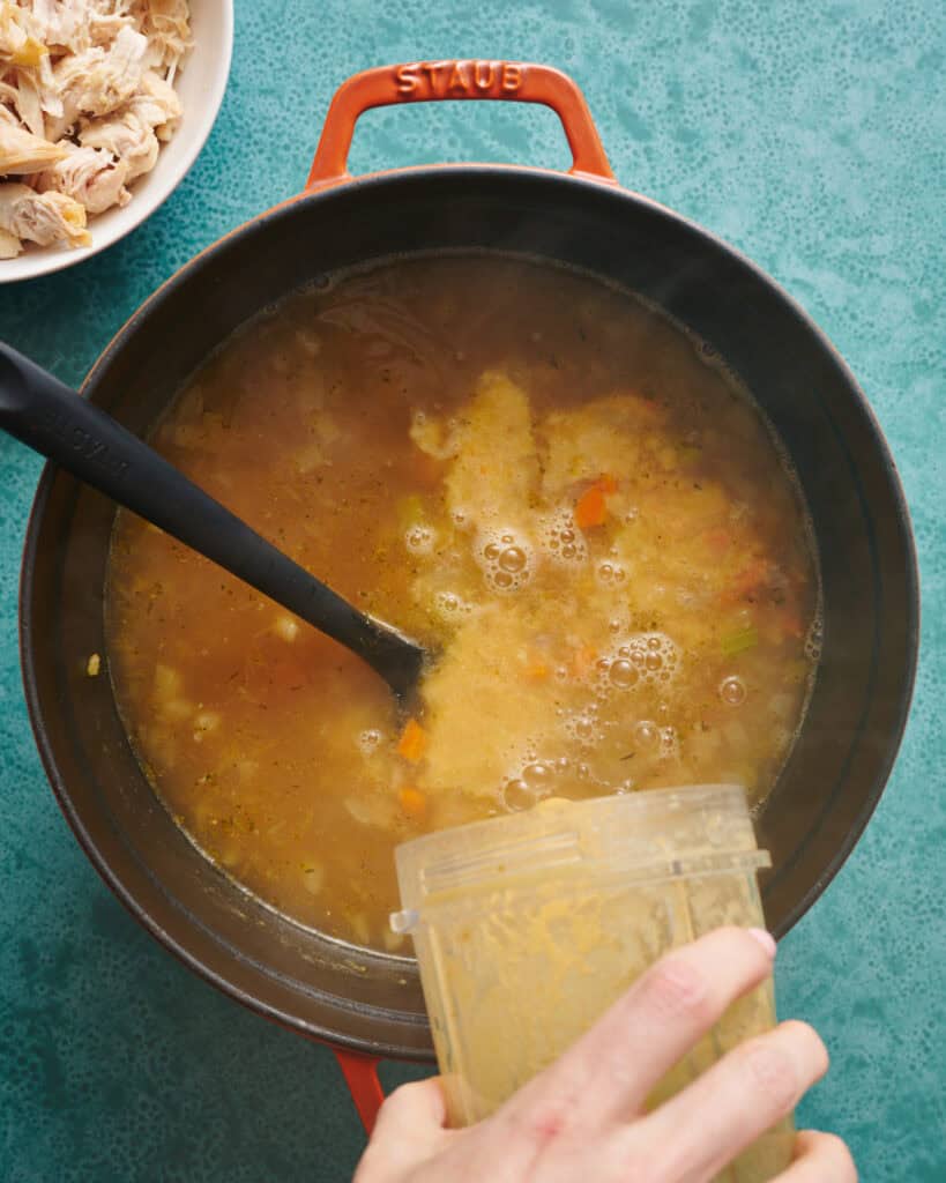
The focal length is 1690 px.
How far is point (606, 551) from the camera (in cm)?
55.2
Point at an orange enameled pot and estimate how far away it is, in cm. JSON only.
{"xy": [526, 228], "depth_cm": 54.6}
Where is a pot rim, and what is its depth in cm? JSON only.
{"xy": [381, 185], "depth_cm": 50.8}
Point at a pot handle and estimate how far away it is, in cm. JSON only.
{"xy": [449, 90], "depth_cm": 50.2}
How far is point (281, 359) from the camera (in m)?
0.559
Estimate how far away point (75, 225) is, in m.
0.540
